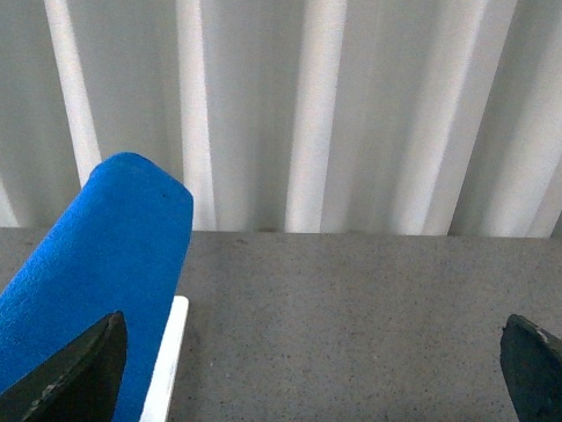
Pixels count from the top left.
Please report the distance between the lens and the spot at (234, 86). Measure in centimeters. A rough figure will do. Tell me briefly.
Answer:
About 56 cm.
Please compute the straight-line distance between the spot at (115, 133) and the spot at (307, 206). Measure in centimeters. A rough figure will do. Tell me briefly.
Answer:
I get 27 cm.
Kindly provide the distance between the spot at (185, 335) and the spot at (307, 219). Measure in centimeters. A rough figure will do. Tell me briefly.
Answer:
Around 26 cm, point to point.
Find the depth of the spot at (307, 219). Measure in centimeters. A rough figure will do. Tell me briefly.
Answer:
Its depth is about 66 cm.
So how far away from us is the spot at (115, 133) in this picture in centimeters? A rough figure will do. Tell me briefly.
Answer:
I'd say 58 cm.
Compute the depth of the spot at (70, 362) in camera coordinates. Measure in centimeters. A rough figure will do. Tell me briefly.
Answer:
Looks like 8 cm.
